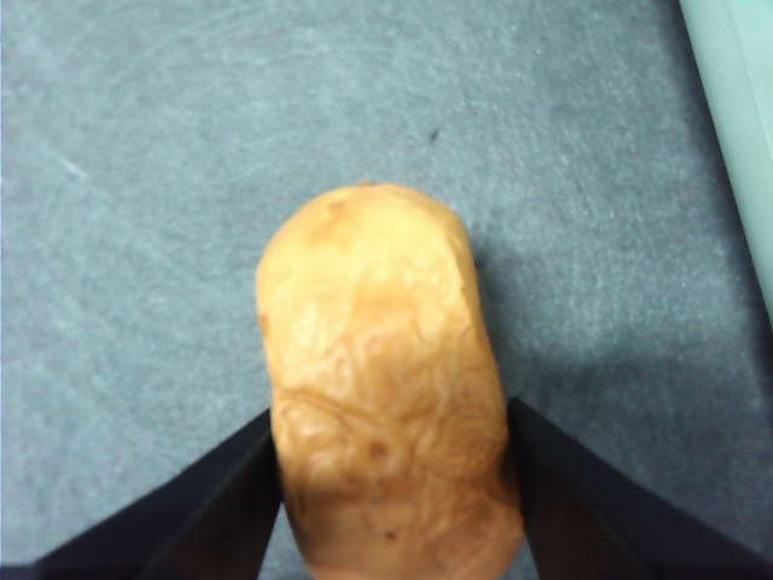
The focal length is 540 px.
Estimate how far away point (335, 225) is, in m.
0.103
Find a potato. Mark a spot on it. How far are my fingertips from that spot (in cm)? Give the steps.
Where the fingertips would meet: pixel (400, 418), depth: about 12.3 cm
Potato: pixel (381, 400), depth: about 9.6 cm
Forward = object depth - fingertip depth = 9.6 - 12.3 = -2.7 cm
Right of the fingertips: about -0.4 cm
Down from the fingertips: about -1.0 cm
Total distance = sqrt(forward^2 + right^2 + down^2) = sqrt((-2.7)^2 + (-0.4)^2 + (-1.0)^2) = 2.9 cm
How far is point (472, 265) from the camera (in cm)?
11.0
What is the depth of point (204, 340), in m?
0.148
